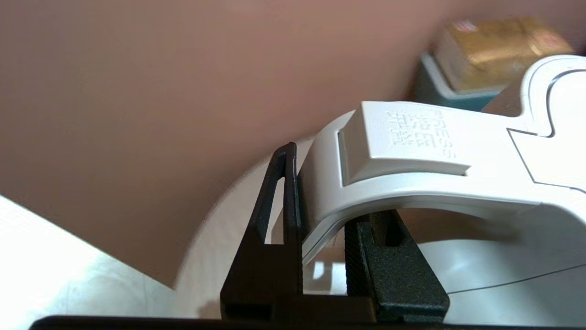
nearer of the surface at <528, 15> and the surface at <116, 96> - the surface at <116, 96>
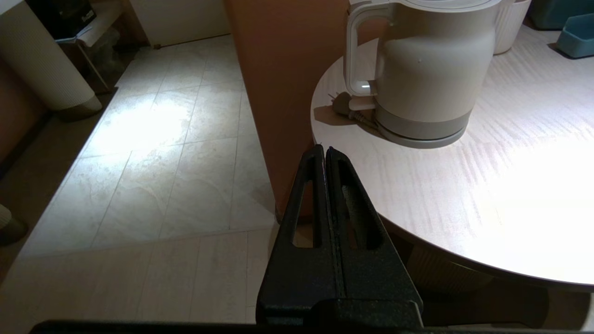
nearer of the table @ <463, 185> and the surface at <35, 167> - the table @ <463, 185>
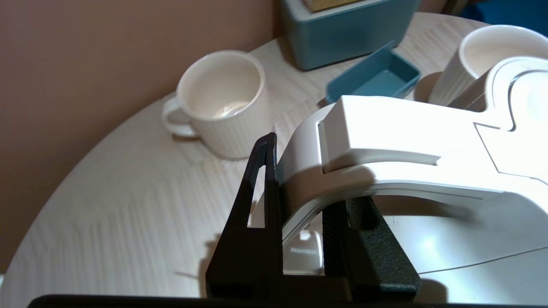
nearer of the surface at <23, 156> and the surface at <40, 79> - the surface at <40, 79>
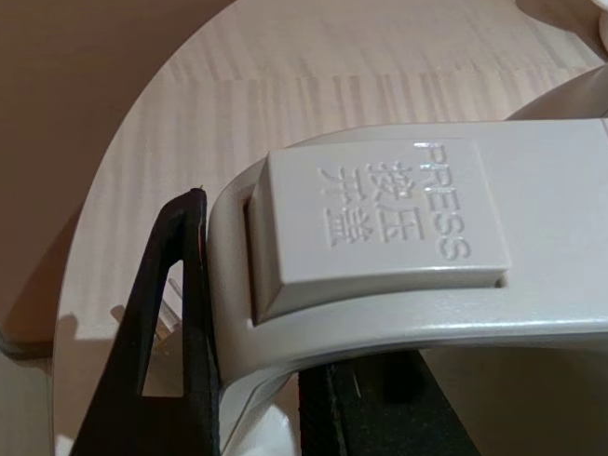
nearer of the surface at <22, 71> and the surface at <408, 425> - the surface at <408, 425>
